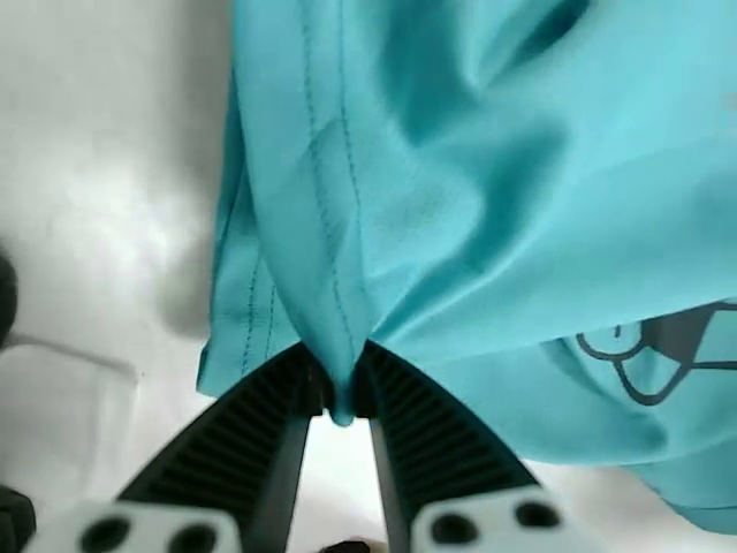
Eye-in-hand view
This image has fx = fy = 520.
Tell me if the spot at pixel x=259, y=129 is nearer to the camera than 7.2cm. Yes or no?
no
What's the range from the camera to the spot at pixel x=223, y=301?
around 15.3cm
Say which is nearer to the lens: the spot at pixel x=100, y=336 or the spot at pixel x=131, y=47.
the spot at pixel x=131, y=47
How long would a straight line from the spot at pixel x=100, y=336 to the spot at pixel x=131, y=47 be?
around 9.4cm
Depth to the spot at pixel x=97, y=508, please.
around 7.5cm
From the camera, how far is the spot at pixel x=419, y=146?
around 13.3cm
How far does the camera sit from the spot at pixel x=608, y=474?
around 22.5cm
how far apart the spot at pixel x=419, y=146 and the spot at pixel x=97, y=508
around 10.3cm
